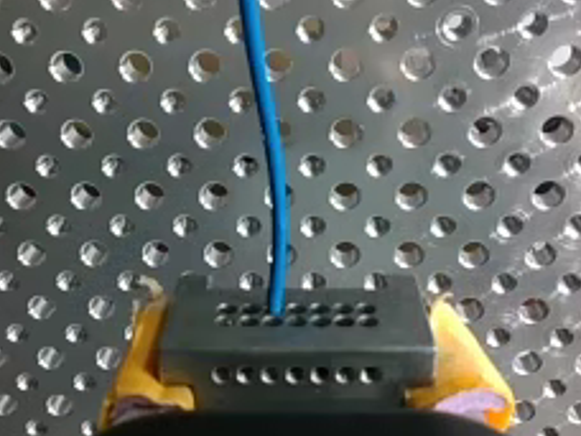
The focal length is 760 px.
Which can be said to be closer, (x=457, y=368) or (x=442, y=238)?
(x=457, y=368)

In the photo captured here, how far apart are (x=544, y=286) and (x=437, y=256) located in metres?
0.036

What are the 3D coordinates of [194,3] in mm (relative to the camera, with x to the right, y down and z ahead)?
(-26, -59, 212)

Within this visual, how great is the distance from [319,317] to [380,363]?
0.012m

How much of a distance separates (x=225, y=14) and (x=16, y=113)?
0.069 m

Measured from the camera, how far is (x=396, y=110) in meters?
0.222

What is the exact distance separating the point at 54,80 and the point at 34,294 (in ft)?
0.242

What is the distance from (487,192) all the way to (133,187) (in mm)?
109

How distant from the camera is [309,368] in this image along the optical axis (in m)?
0.112

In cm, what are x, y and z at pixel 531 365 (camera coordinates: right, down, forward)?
(8.1, 5.0, 26.0)

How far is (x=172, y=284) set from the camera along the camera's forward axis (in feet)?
0.819

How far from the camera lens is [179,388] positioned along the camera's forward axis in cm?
11.4

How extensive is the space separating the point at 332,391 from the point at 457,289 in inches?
5.58

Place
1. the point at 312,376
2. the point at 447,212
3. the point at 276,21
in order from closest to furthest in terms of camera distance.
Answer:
1. the point at 312,376
2. the point at 276,21
3. the point at 447,212

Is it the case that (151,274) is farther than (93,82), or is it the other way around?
(151,274)

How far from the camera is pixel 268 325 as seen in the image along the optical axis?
115mm

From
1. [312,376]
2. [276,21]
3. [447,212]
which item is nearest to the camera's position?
[312,376]

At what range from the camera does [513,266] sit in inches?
9.53

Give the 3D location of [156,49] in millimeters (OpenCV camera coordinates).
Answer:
(-38, -48, 217)

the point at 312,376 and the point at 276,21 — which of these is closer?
the point at 312,376

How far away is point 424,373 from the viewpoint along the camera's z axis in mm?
111

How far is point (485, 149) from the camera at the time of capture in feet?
0.742

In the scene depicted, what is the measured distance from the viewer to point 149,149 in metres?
0.230
